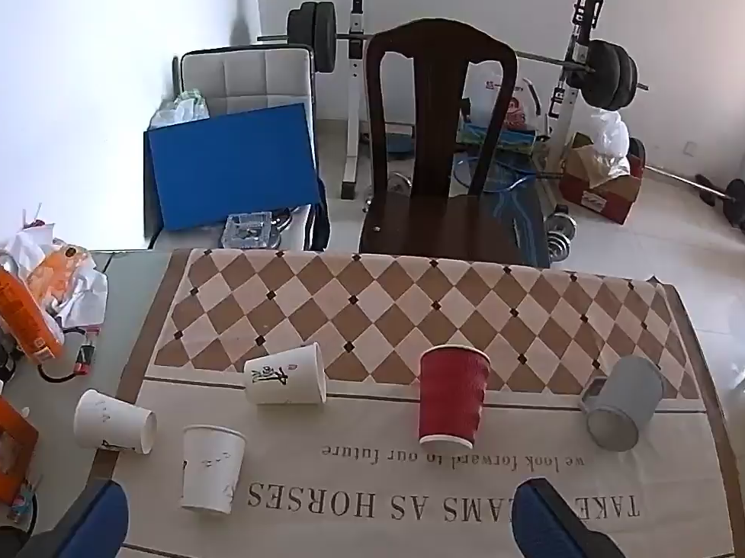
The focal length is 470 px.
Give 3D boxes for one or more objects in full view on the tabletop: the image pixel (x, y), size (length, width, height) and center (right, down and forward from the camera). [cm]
gray mug: [617, 406], [10.5, 9.2, 8.1], [32.7, 14.9, 53.8] cm
white paper cup: [213, 456], [8.5, 6.1, 6.7], [-16.8, 21.0, 45.2] cm
white paper cup: [101, 420], [8.8, 5.9, 7.0], [-30.0, 17.4, 47.5] cm
red paper cup: [454, 378], [11.1, 7.8, 8.4], [9.4, 14.5, 52.4] cm
white paper cup: [297, 375], [9.6, 5.1, 7.2], [-10.3, 12.3, 53.8] cm

